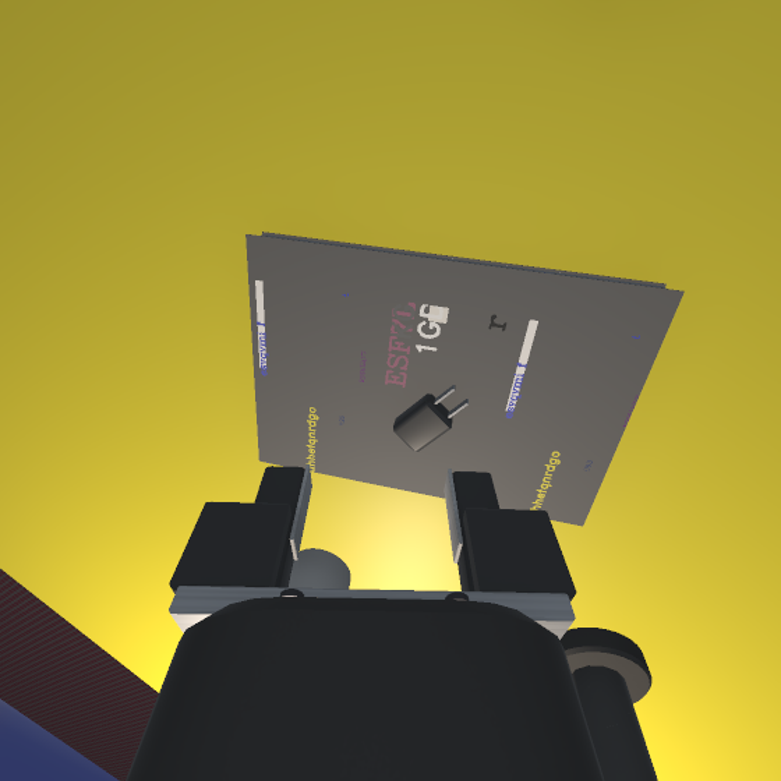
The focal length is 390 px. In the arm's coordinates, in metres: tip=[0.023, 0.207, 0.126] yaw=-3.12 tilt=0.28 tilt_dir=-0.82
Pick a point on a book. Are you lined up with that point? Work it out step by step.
Book: pixel (435, 335)
Going straight down, the gripper lands at: (421, 347)
Error right in the picture ≈ 0.008 m
Error up in the picture ≈ 0.009 m
Picture right, in the arm's axes = (cos(yaw), sin(yaw)) = (cos(-3.12), sin(-3.12)) = (-1.000, -0.022)
Picture up, in the arm's axes = (-sin(yaw), cos(yaw)) = (0.022, -1.000)
Move = error right × picture right + error up × picture up = 0.008 × (-1.000, -0.022) + 0.009 × (0.022, -1.000) = (-0.008, -0.009) m
Goal = tip + move = (0.023, 0.207) + (-0.008, -0.009) = (0.015, 0.198) m
Length of the move = √((-0.008)² + (-0.009)²) = 0.012 m
Lined up (within 0.02 m)? 0.012 < 0.02, so yes
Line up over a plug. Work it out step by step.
Plug: pixel (426, 420)
Going straight down, the gripper lands at: (421, 347)
Error right in the picture ≈ 0.008 m
Error up in the picture ≈ -0.042 m
Picture right, in the arm's axes = (cos(yaw), sin(yaw)) = (cos(-3.12), sin(-3.12)) = (-1.000, -0.022)
Picture up, in the arm's axes = (-sin(yaw), cos(yaw)) = (0.022, -1.000)
Move = error right × picture right + error up × picture up = 0.008 × (-1.000, -0.022) + (-0.042) × (0.022, -1.000) = (-0.009, 0.042) m
Goal = tip + move = (0.023, 0.207) + (-0.009, 0.042) = (0.014, 0.249) m
Length of the move = √((-0.009)² + 0.042²) = 0.043 m
Lined up already (within 0.02 m)? 0.043 ≥ 0.02, so no
